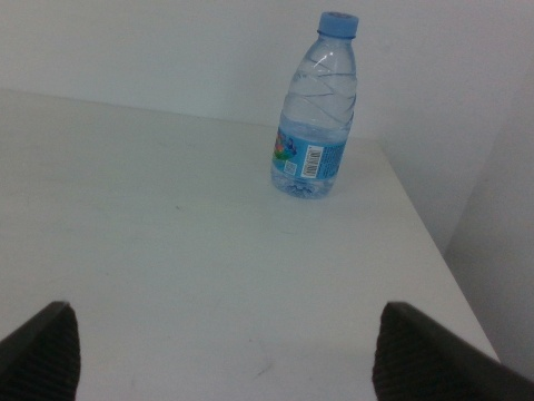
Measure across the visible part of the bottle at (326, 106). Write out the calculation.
Actual span ≈ 6.2 cm
Edge pixels: (286, 96), (353, 113)
Apparent span = √((353 - 286)² + (113 - 96)²) = 69 px
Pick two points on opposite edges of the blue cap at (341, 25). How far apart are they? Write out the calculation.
Actual span ≈ 3.1 cm
Edge pixels: (319, 21), (356, 28)
Apparent span = √((356 - 319)² + (28 - 21)²) = 38 px
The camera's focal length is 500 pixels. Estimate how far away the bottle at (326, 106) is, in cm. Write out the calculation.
Depth = focal length × actual span / apparent span = 500 × 6.2 / 69 = 44.9 cm
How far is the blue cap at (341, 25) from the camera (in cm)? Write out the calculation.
Depth = focal length × actual span / apparent span = 500 × 3.1 / 38 = 40.8 cm
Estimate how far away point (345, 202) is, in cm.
49.7
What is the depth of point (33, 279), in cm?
34.9
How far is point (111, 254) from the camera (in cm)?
38.1
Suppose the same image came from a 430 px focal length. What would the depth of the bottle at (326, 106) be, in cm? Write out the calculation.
Depth = focal length × actual span / apparent span = 430 × 6.2 / 69 = 38.6 cm
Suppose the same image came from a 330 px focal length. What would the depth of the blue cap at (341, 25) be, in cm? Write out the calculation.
Depth = focal length × actual span / apparent span = 330 × 3.1 / 38 = 26.9 cm
